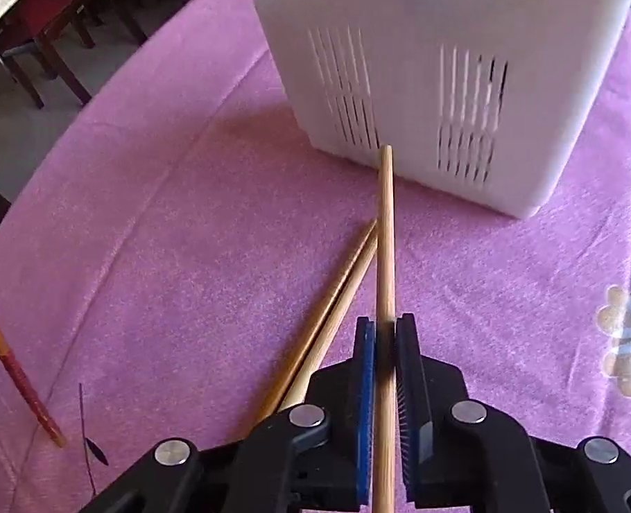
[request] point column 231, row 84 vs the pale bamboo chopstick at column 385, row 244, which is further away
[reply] Point column 231, row 84
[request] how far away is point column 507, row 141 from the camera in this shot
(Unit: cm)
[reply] Roughly 14.9cm
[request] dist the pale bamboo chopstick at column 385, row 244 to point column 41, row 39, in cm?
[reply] Roughly 168.6cm
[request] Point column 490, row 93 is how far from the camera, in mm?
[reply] Roughly 133mm
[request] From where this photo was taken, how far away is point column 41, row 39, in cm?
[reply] Roughly 119.2cm
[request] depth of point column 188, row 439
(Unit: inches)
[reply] Roughly 7.2in
